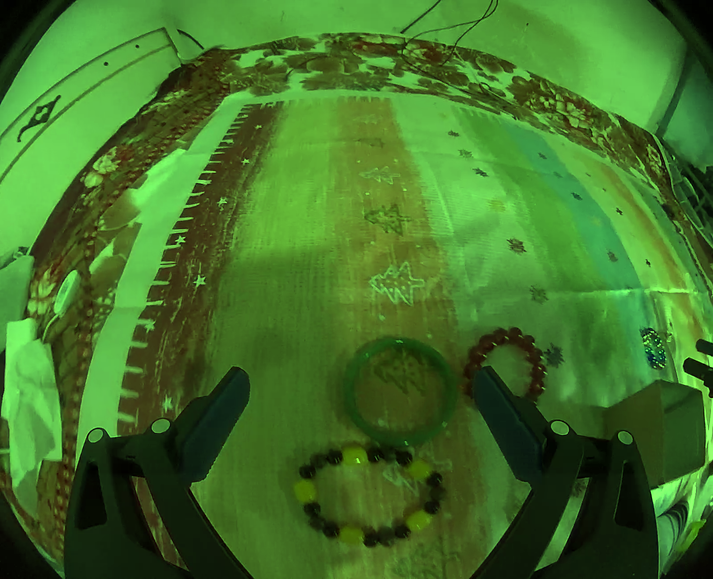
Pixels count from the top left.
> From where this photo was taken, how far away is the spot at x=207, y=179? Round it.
Approximately 0.27 metres.
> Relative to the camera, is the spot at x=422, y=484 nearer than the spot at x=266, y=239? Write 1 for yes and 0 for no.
1
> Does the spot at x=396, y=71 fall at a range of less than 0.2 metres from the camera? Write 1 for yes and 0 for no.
0
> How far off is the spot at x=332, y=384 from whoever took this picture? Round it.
0.17 metres from the camera.
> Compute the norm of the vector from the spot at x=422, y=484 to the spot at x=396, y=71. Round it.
About 0.76 metres apart.
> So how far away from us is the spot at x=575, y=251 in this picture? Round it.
It's roughly 0.25 metres from the lens.
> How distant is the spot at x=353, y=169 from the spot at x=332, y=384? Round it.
Roughly 0.23 metres.
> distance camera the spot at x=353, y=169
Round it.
Estimated at 0.28 metres.
